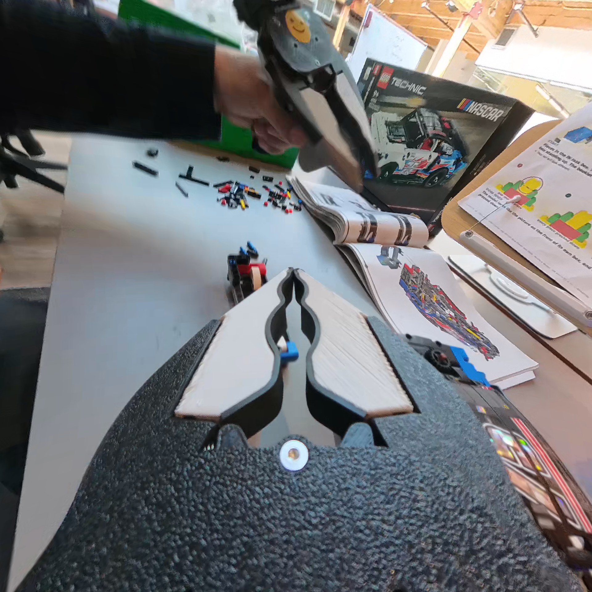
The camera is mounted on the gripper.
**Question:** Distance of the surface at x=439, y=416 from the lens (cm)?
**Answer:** Depth: 6.3 centimetres.

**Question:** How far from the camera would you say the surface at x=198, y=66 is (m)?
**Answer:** Close to 0.248 metres.

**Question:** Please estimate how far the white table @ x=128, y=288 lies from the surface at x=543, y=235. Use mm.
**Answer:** It's about 565 millimetres.

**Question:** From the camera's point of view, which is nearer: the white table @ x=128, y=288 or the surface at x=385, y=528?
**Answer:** The surface at x=385, y=528 is nearer the lens.

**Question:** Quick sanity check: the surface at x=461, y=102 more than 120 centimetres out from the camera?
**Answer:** No.

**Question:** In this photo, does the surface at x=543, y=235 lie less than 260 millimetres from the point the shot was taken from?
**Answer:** No.

